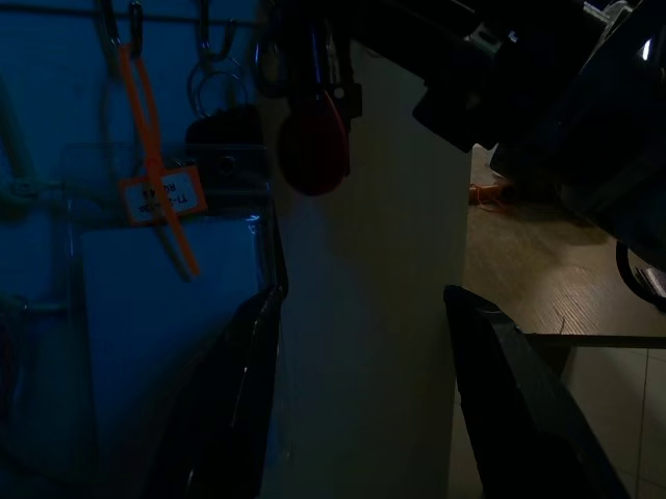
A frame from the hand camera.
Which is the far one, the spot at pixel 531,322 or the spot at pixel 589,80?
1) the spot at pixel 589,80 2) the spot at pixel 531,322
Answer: 2
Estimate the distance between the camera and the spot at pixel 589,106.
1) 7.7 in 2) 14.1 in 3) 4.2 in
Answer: 3
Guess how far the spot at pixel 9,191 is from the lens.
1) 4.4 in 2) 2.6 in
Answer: 1
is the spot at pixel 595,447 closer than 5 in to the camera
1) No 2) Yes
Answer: 2
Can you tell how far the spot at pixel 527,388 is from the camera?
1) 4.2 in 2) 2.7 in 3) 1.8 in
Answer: 2
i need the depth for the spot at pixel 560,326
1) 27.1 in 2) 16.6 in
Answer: 2
